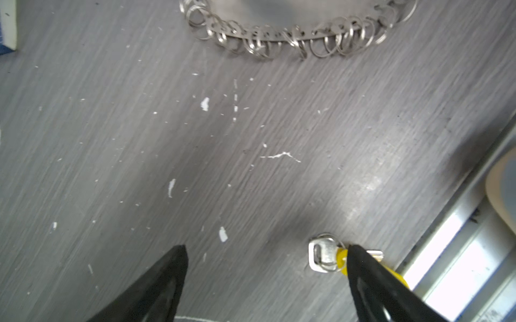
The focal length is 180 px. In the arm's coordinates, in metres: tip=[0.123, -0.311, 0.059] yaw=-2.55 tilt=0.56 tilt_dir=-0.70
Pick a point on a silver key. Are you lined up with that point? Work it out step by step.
Silver key: pixel (324, 255)
Spot straight below the gripper: (273, 226)
Gap right in the image ≈ 0.039 m
Gap up in the image ≈ -0.018 m
Image right, in the arm's axes = (cos(yaw), sin(yaw)) = (cos(-2.55), sin(-2.55)) = (-0.830, -0.558)
Image up, in the arm's axes = (-sin(yaw), cos(yaw)) = (0.558, -0.830)
Move = gap right * image right + gap up * image up = 0.039 * (-0.830, -0.558) + (-0.018) * (0.558, -0.830) = (-0.042, -0.007) m
Goal = tip + move = (0.123, -0.311) + (-0.042, -0.007) = (0.081, -0.318) m
Distance to move = sqrt((-0.042)^2 + (-0.007)^2) = 0.043 m
Lined up (within 0.02 m)? 0.043 >= 0.02, so no
